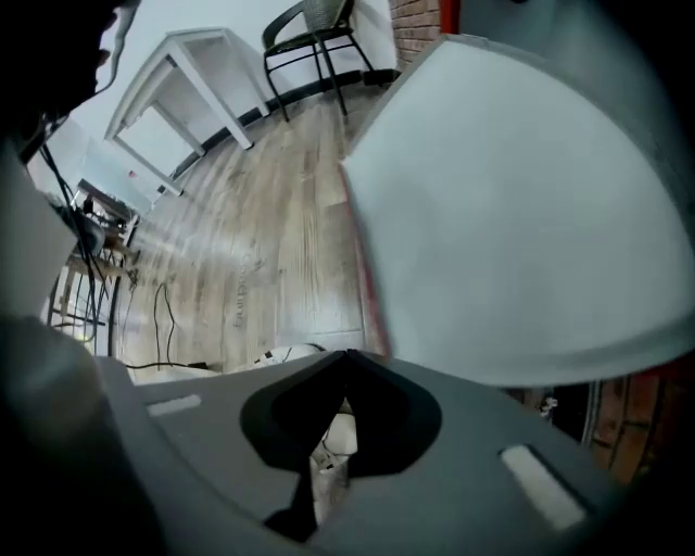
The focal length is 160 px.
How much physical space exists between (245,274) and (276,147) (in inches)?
25.23

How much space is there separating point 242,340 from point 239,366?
72 millimetres

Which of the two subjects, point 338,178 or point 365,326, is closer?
point 365,326

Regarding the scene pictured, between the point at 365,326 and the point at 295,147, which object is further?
the point at 295,147

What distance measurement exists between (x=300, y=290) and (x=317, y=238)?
0.454 feet

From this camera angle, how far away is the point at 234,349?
372 mm

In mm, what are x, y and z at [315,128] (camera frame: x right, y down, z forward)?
(-155, -679, 606)

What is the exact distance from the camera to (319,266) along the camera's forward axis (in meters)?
0.383

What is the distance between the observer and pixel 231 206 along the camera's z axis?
0.559m

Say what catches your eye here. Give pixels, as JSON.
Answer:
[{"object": "door", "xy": [522, 218]}, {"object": "white table", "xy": [199, 79]}]

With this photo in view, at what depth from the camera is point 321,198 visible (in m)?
0.447

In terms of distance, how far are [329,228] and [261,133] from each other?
3.238 feet

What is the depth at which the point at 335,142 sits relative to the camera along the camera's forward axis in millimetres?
528

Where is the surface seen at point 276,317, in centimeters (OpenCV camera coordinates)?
(-17.5, 10.3, 37.0)

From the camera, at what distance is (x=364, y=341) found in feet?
1.024

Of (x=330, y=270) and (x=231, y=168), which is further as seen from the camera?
(x=231, y=168)

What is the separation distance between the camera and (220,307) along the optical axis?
1.383 feet

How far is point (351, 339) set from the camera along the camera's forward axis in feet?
1.048
